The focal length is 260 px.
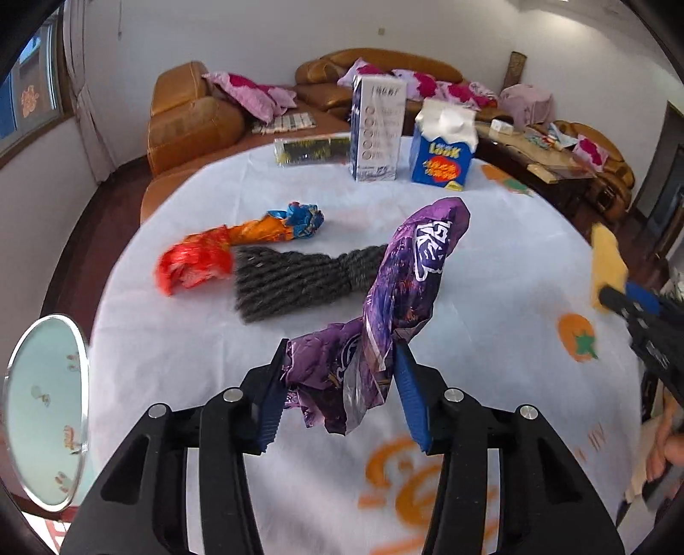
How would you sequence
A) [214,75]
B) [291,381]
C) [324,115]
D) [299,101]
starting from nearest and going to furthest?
[291,381], [214,75], [324,115], [299,101]

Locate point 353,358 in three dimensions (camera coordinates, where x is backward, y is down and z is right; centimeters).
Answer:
(-11.4, 3.5, 0.5)

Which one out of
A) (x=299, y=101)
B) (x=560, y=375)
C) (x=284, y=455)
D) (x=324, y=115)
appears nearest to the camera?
(x=284, y=455)

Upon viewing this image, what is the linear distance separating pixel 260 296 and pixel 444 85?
9.741 ft

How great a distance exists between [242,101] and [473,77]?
3255 mm

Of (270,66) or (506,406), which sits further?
(270,66)

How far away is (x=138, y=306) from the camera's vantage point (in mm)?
165

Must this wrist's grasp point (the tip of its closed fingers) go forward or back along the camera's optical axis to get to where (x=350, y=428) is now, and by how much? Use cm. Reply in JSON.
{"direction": "back", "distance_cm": 2.4}

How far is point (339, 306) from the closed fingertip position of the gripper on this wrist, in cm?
5.9

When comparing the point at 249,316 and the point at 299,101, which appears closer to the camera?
the point at 249,316

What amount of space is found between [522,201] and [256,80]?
2546 mm

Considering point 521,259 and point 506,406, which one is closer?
point 506,406

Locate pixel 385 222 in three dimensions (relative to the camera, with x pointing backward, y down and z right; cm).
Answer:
(-25.5, -5.8, 4.3)

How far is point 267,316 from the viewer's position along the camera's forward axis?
178mm

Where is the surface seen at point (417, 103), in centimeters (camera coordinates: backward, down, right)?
(-181.7, -151.4, 63.5)

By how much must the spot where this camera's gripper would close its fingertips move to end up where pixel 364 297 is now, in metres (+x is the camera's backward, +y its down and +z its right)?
(-0.063, -0.023, 0.016)

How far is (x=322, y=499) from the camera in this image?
3.79 inches

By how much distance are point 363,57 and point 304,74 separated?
585mm

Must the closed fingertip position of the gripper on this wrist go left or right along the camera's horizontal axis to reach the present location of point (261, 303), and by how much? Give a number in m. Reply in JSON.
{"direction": "left", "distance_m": 0.051}

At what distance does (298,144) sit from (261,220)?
0.17m

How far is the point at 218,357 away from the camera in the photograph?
153mm

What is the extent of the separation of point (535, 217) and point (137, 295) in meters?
0.46

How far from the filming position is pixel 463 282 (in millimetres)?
206

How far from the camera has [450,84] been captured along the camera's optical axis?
2.05 m

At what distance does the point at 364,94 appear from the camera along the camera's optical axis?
22.9cm

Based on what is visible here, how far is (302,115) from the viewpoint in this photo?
1.31 m

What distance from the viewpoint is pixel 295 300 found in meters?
0.17
